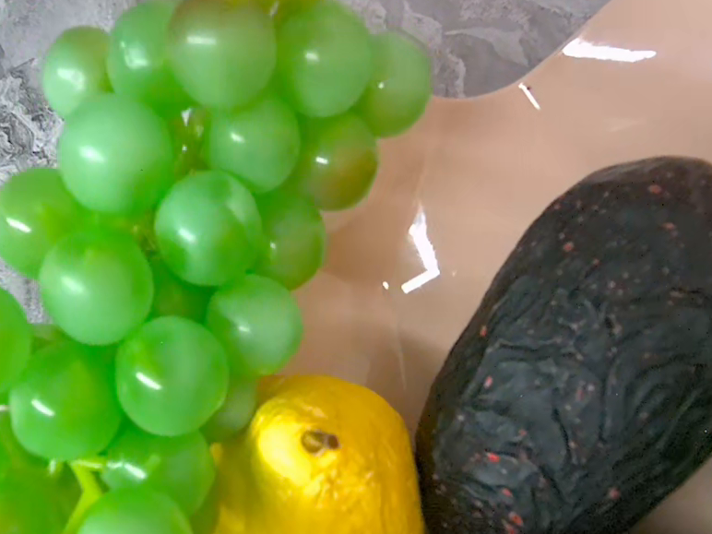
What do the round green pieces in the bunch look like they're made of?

They look like they're made of shiny, slightly translucent plastic.

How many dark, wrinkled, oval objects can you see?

Just one

Give the depth of point [407, 58] relative to the camera.

125 millimetres

Which of the yellow fruit @ [313, 501] and point [554, 92] is at the front, depth-wise?

The yellow fruit @ [313, 501]

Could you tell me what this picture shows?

A bunch of green grapes, a yellow fruit and a dark, wrinkled avocado-like object are close together on and around a glossy pinkish-beige surface, with grey marbled material behind.

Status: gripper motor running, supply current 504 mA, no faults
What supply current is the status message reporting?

504 mA

